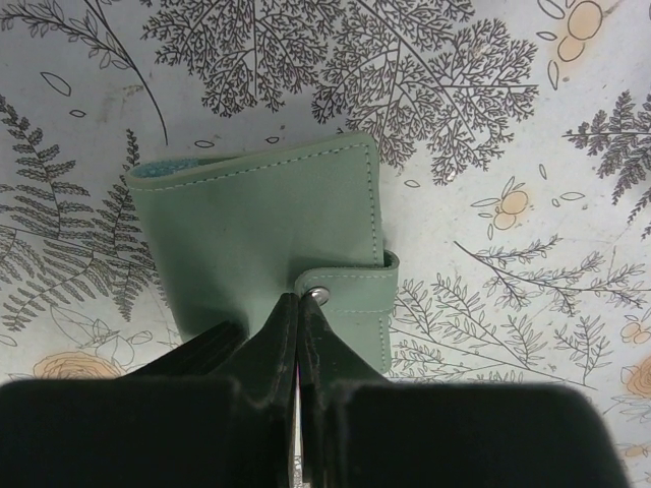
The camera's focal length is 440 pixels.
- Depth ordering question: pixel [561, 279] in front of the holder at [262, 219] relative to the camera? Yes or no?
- No.
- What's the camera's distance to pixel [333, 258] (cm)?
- 15 cm.
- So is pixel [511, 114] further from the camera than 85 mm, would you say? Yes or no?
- Yes.
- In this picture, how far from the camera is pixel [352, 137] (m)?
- 0.13 m.
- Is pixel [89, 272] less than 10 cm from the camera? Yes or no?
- No.
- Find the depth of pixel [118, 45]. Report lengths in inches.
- 5 in.
